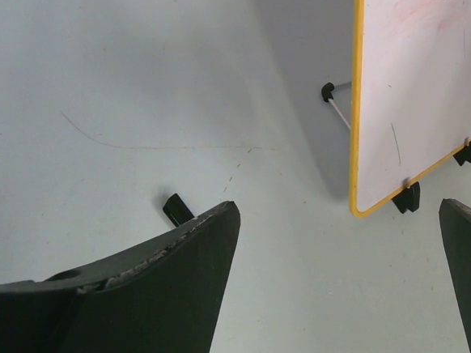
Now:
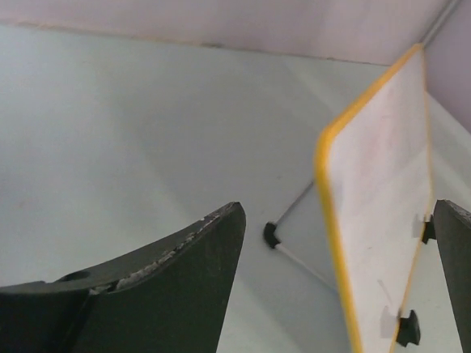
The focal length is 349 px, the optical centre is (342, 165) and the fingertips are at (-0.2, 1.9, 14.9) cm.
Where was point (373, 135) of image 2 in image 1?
[422, 1]
